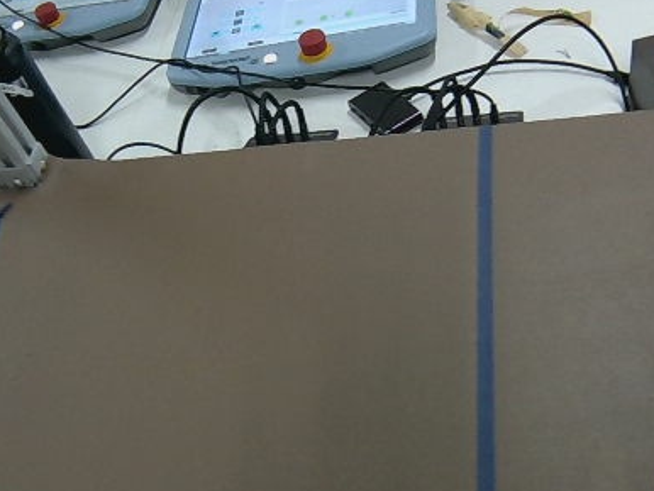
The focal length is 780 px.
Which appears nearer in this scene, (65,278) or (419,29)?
(65,278)

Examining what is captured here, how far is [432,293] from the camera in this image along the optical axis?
0.507 m

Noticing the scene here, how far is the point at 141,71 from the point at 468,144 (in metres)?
0.491

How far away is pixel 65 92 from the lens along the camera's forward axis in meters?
0.944

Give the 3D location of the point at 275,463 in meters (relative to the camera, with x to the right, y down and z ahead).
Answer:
(-0.030, 0.128, 0.456)

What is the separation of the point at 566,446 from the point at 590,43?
490 millimetres

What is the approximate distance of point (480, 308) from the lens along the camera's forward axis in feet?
1.612

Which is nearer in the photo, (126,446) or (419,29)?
(126,446)

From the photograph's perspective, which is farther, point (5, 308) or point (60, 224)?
point (60, 224)

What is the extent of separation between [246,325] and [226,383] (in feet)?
0.146

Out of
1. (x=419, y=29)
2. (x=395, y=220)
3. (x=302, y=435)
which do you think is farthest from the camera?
(x=419, y=29)

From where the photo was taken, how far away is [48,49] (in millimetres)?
1012

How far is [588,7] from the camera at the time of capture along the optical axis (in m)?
0.815

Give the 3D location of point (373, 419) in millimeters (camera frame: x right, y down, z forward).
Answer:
(27, 103, 460)

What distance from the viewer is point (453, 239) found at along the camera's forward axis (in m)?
0.532

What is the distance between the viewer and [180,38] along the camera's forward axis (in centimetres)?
90.6

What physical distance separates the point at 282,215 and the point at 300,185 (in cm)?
3.2

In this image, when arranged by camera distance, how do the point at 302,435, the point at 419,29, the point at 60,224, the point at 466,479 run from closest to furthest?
1. the point at 466,479
2. the point at 302,435
3. the point at 60,224
4. the point at 419,29

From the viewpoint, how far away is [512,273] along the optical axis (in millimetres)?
504

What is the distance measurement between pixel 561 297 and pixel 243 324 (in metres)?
0.207

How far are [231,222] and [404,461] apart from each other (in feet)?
0.777

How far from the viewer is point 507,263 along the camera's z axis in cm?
50.9

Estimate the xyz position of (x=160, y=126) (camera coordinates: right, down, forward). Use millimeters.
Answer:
(-182, -130, 857)
